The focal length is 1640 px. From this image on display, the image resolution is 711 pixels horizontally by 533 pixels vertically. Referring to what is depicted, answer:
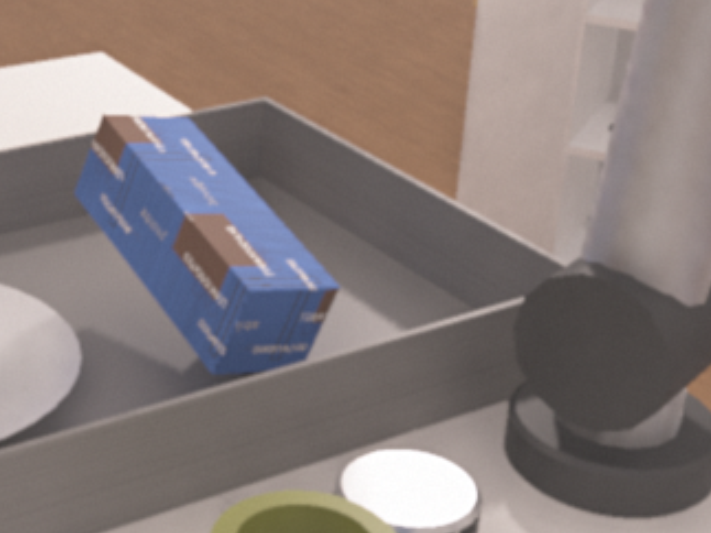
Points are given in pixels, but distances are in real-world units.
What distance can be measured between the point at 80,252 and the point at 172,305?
22.3cm

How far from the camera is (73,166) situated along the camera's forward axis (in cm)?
132.2

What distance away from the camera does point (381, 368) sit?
1.048 m

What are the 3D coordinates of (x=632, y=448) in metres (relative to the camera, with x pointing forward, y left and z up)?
(1.027, -0.167, -0.110)

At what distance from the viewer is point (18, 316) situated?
3.801ft

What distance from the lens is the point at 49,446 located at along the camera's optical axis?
908 millimetres

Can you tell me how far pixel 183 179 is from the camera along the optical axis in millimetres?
1114

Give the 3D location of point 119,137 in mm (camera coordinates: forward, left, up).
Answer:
(1133, 164, 90)

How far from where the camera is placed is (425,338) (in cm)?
106.2

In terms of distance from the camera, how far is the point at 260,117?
1.422m

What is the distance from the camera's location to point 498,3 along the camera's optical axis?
9.387 feet

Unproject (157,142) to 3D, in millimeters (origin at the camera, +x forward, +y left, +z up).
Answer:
(1146, 139, 88)

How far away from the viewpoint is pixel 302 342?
108.5 centimetres

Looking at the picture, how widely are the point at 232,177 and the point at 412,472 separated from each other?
0.273 meters
